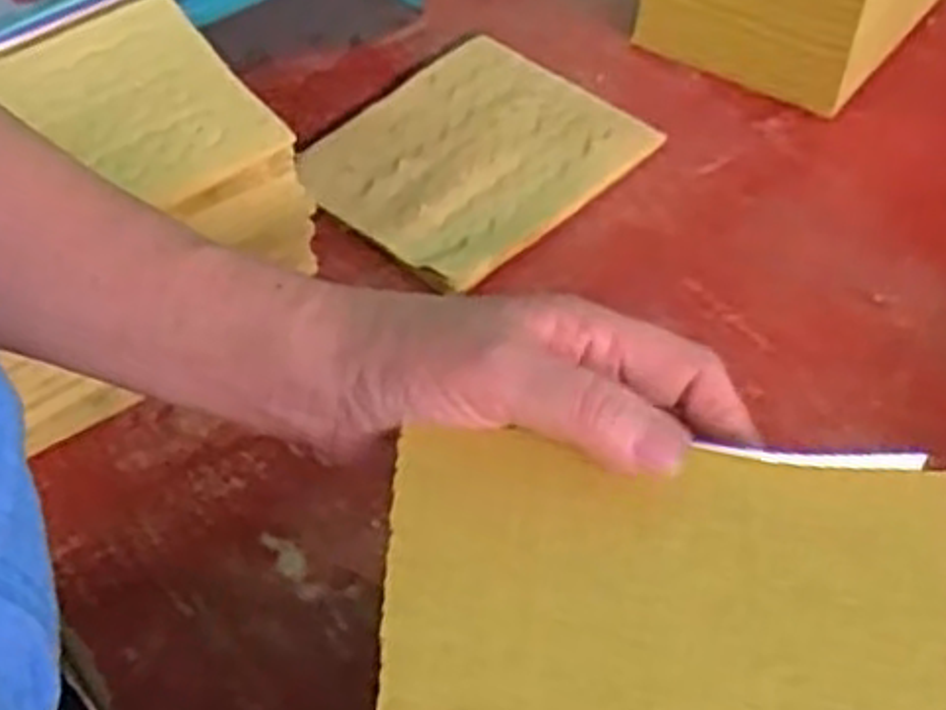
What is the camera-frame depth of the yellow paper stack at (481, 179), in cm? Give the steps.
Edge pixels: (298, 170), (664, 136)
True size across the view: about 18.3 cm
Size in the image = sqrt((664 - 298)^2 + (170 - 136)^2) = 368 px
Focal length: about 1240 px
Distance = focal length * true size / size in the image = 1240 * 18.3 / 368 = 61.7 cm
